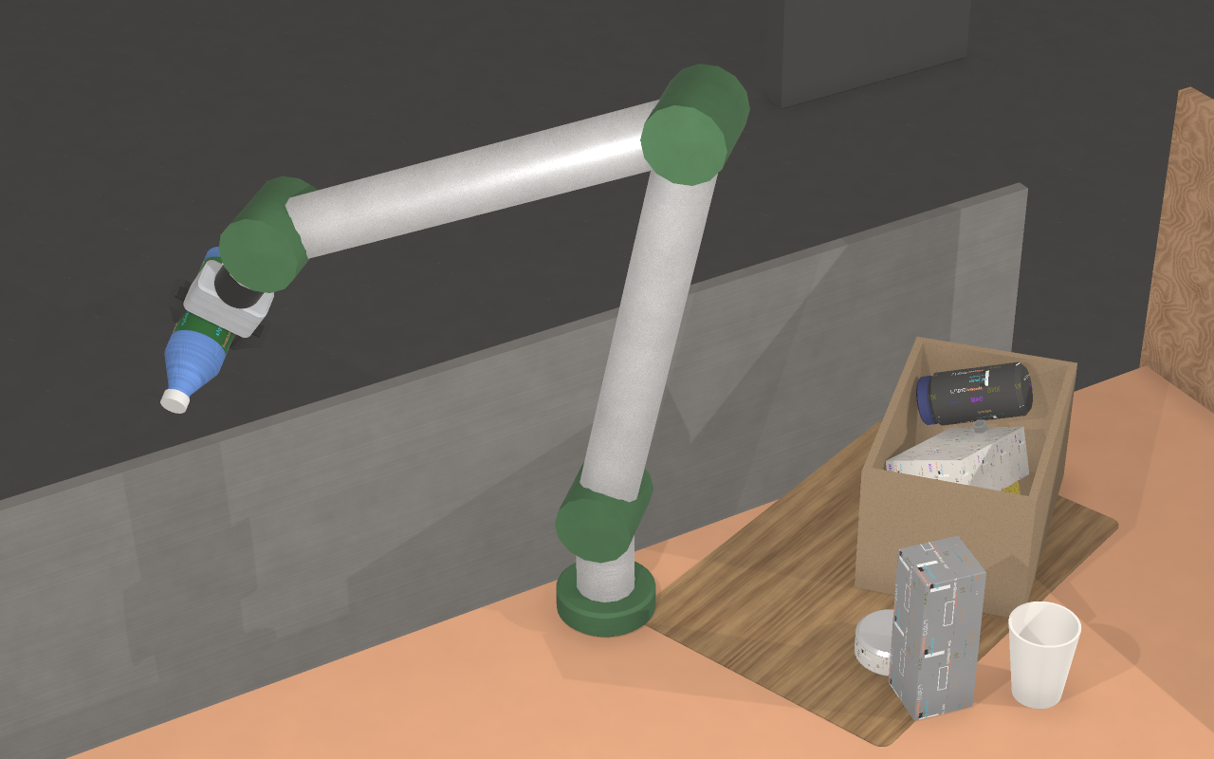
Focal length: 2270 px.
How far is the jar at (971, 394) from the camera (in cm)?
274.4
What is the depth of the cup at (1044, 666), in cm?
248.2
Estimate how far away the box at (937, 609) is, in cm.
261.4
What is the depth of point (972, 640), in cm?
245.5
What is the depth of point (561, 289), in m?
4.816
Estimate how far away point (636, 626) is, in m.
2.621
